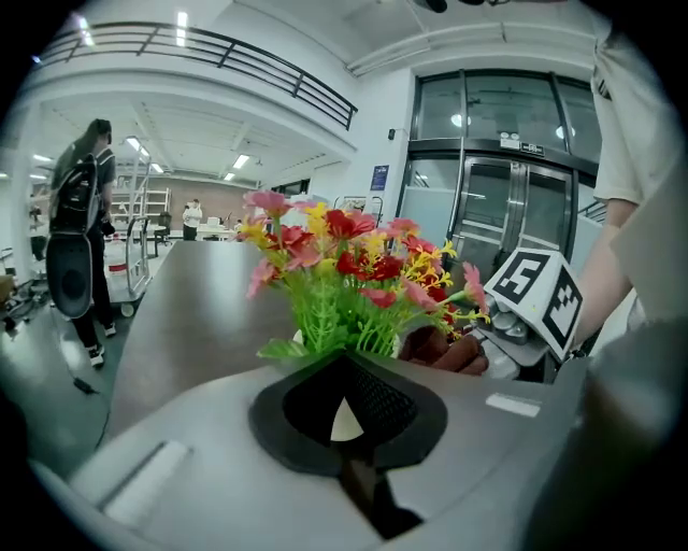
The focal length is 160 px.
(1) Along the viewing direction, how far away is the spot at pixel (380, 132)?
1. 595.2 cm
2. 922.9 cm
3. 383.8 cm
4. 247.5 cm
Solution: 4
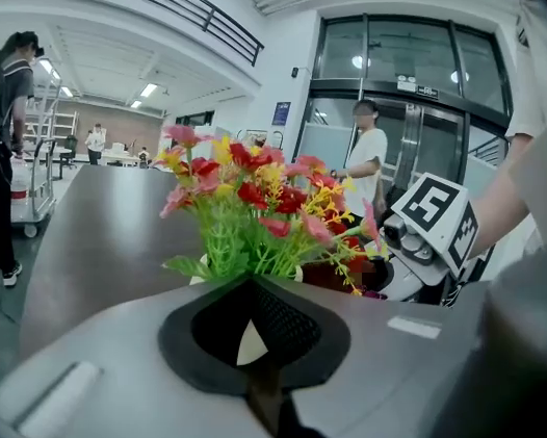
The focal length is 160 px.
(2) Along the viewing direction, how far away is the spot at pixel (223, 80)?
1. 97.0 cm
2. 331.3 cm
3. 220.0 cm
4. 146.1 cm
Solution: 3
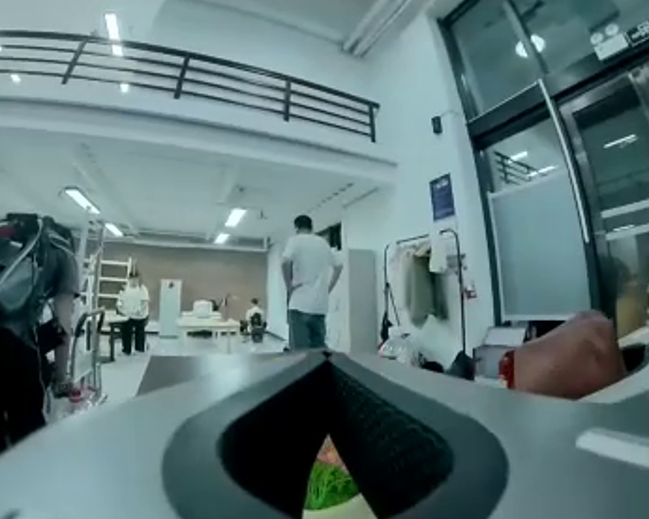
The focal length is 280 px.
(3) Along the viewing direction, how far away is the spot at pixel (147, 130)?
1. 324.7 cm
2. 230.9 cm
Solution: 2
